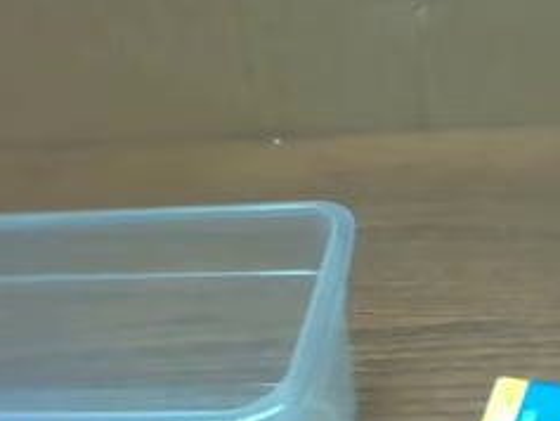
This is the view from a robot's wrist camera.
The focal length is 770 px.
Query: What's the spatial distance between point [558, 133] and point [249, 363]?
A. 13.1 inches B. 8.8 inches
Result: A
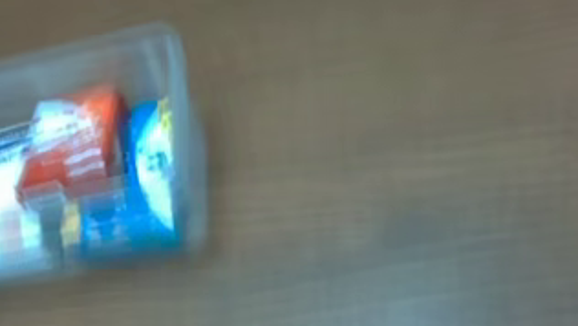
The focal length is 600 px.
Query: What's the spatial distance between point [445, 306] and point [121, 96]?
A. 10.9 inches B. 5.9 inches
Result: A
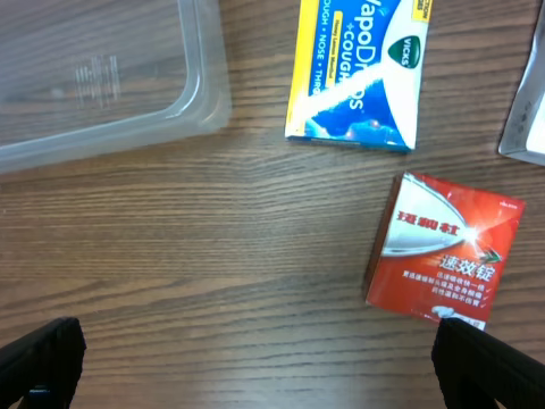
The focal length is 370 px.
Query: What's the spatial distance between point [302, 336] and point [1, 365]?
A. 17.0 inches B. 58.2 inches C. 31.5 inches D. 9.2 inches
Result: D
